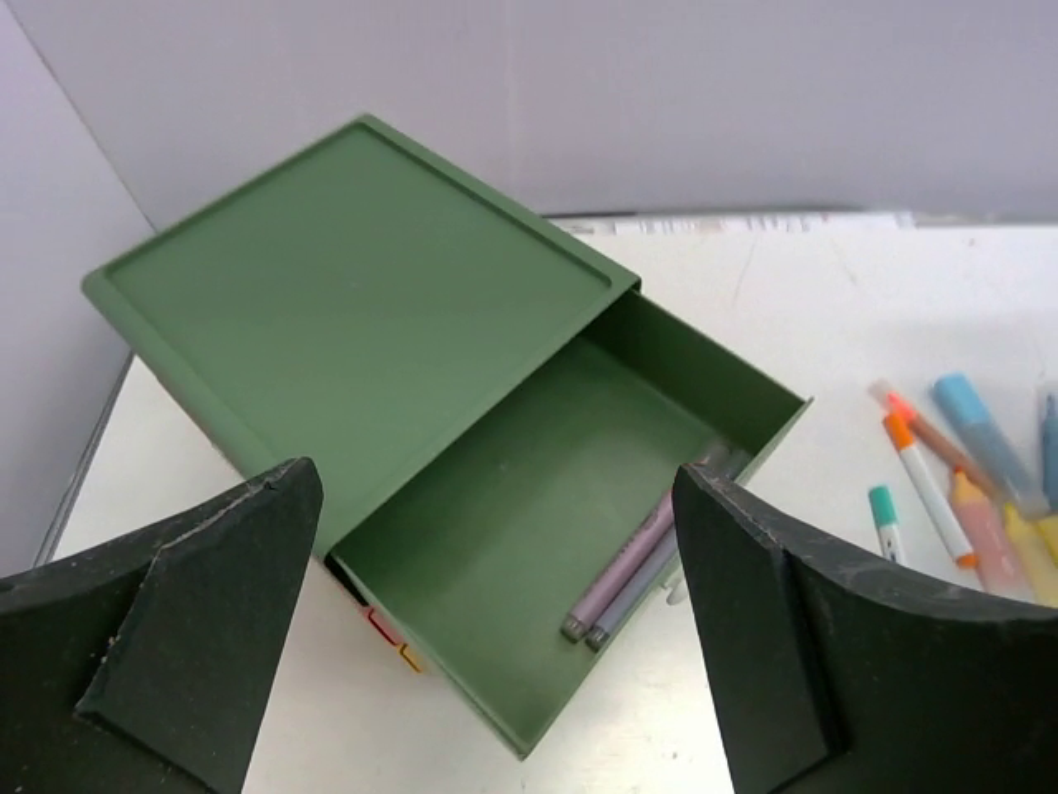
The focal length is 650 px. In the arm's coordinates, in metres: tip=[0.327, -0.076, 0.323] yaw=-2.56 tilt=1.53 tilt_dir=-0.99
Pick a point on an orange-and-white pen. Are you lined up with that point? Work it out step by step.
Orange-and-white pen: pixel (931, 495)
Where the gripper would land, going straight down: (504, 666)
Gap right in the picture ≈ 0.304 m
Gap up in the picture ≈ 0.149 m
Picture right, in the arm's axes = (cos(yaw), sin(yaw)) = (cos(-2.56), sin(-2.56)) = (-0.836, -0.549)
Picture up, in the arm's axes = (-sin(yaw), cos(yaw)) = (0.549, -0.836)
Move = gap right × picture right + gap up × picture up = 0.304 × (-0.836, -0.549) + 0.149 × (0.549, -0.836) = (-0.172, -0.291) m
Goal = tip + move = (0.327, -0.076) + (-0.172, -0.291) = (0.155, -0.367) m
Distance to move = √((-0.172)² + (-0.291)²) = 0.338 m
Lined up (within 0.02 m)? 0.338 ≥ 0.02, so no
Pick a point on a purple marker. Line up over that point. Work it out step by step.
Purple marker: pixel (648, 533)
Where the gripper would land, going straight down: (504, 666)
Gap right in the picture ≈ 0.067 m
Gap up in the picture ≈ 0.056 m
Picture right, in the arm's axes = (cos(yaw), sin(yaw)) = (cos(-2.56), sin(-2.56)) = (-0.836, -0.549)
Picture up, in the arm's axes = (-sin(yaw), cos(yaw)) = (0.549, -0.836)
Move = gap right × picture right + gap up × picture up = 0.067 × (-0.836, -0.549) + 0.056 × (0.549, -0.836) = (-0.025, -0.084) m
Goal = tip + move = (0.327, -0.076) + (-0.025, -0.084) = (0.302, -0.160) m
Distance to move = √((-0.025)² + (-0.084)²) = 0.088 m
Lined up already (within 0.02 m)? 0.088 ≥ 0.02, so no
